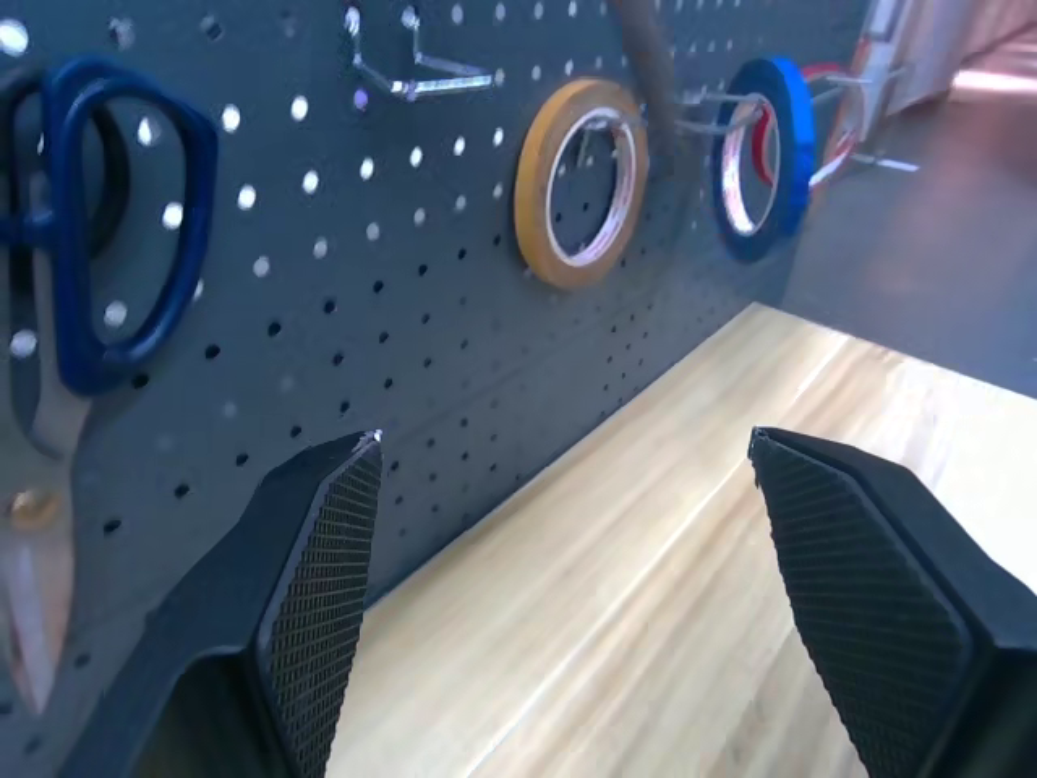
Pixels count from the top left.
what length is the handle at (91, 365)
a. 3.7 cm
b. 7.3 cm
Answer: b
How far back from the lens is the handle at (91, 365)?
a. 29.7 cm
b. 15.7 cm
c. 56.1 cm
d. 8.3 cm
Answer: b
